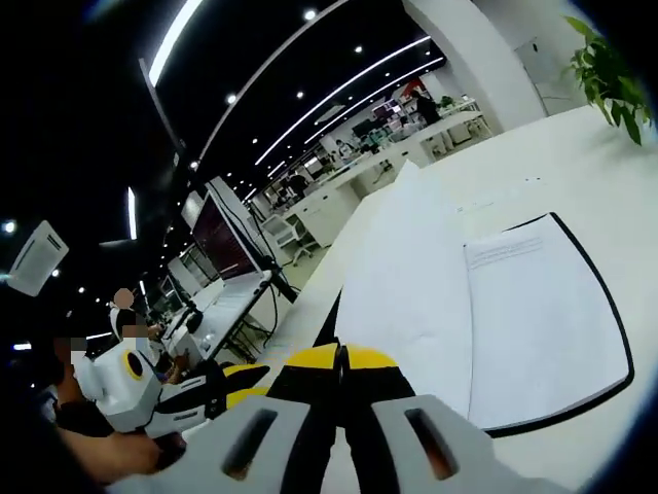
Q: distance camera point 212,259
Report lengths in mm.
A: Approximately 658 millimeters.
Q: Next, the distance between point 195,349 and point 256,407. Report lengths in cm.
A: It's about 176.1 centimeters.
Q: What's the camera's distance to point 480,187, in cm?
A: Approximately 46.7 centimeters.
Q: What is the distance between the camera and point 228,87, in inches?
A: Close to 87.1 inches.
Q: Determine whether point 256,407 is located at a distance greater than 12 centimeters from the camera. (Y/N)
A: N
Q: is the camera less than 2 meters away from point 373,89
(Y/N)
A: N
